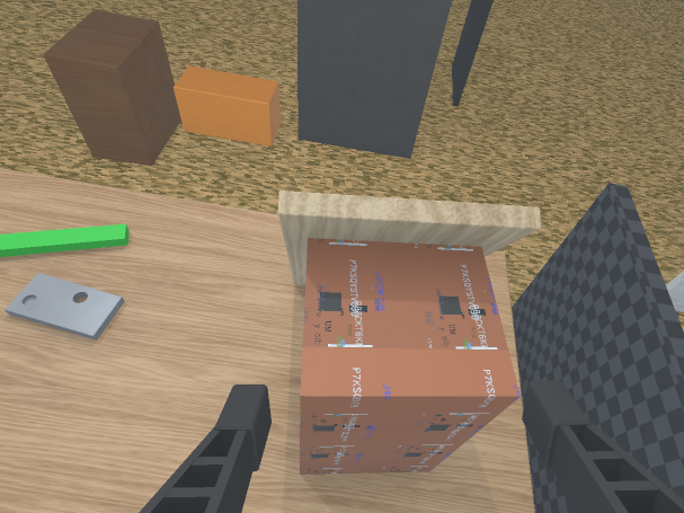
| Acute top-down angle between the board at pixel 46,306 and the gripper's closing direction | 15 deg |
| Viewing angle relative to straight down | 38 deg |
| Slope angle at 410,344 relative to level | 0 deg |
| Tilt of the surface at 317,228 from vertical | 26 deg |
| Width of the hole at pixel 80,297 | 1.3 cm |
